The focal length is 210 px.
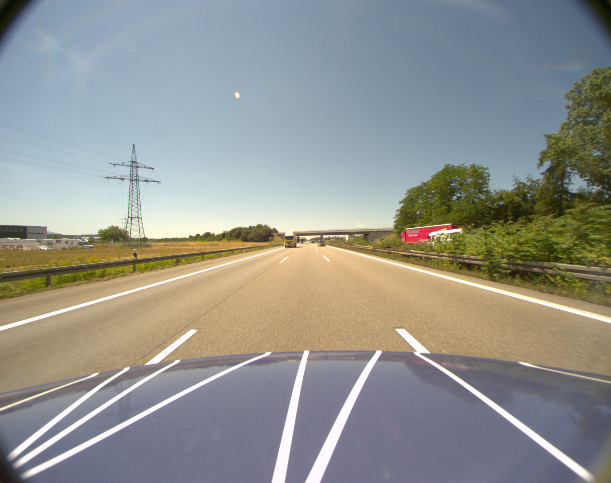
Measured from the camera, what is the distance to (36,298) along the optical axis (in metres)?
7.21

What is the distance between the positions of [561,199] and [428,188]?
24.3 meters

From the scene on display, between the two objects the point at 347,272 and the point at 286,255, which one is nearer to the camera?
the point at 347,272

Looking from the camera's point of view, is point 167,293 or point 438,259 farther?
point 438,259

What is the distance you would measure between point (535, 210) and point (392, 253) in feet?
141

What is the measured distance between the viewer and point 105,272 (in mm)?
12164

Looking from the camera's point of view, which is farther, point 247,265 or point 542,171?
point 542,171

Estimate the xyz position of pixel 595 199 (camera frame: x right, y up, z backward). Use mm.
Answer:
(46491, 7086, -34555)

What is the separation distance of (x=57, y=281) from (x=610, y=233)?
19.3m

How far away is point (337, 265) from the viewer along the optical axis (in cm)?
1387

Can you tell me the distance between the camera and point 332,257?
63.5ft

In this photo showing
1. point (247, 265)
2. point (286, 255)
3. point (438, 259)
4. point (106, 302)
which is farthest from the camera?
point (286, 255)

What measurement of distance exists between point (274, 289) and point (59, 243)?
235 ft

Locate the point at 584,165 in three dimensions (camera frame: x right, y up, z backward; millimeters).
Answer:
(35892, 10099, -27729)

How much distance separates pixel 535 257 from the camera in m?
6.02

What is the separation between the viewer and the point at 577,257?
5.15m

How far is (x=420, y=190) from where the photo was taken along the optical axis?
61.4 meters

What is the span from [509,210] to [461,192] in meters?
9.79

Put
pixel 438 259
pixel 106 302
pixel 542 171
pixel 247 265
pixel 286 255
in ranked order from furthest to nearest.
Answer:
1. pixel 542 171
2. pixel 286 255
3. pixel 247 265
4. pixel 438 259
5. pixel 106 302

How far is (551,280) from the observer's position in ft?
19.1

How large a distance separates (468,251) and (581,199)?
45.6 meters

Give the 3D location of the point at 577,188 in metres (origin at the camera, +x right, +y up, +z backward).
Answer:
(46.03, 9.47, -36.43)

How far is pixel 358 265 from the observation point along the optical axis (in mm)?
13162
